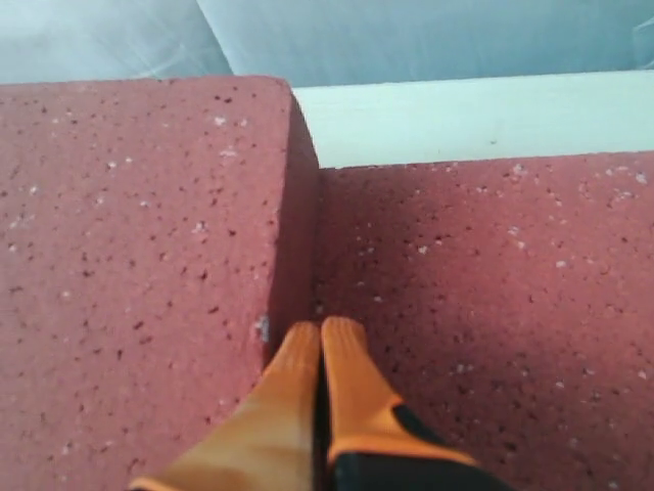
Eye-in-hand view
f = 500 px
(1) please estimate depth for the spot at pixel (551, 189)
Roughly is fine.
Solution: Measured from the camera, the spot at pixel (551, 189) is 7in away.
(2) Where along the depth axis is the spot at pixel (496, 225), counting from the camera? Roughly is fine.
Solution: The range from the camera to the spot at pixel (496, 225) is 7in.
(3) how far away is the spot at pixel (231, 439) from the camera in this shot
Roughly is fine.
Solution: Judging by eye, the spot at pixel (231, 439) is 3in from the camera.
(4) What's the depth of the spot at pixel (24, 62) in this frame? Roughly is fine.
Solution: Judging by eye, the spot at pixel (24, 62) is 14in from the camera.
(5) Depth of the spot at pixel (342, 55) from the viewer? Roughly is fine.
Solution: The spot at pixel (342, 55) appears at a camera distance of 12in.
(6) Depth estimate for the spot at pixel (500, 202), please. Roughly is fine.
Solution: From where the picture was taken, the spot at pixel (500, 202) is about 7in away.
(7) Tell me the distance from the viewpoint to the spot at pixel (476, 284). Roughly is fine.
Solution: From the viewpoint of this photo, the spot at pixel (476, 284) is 6in away.
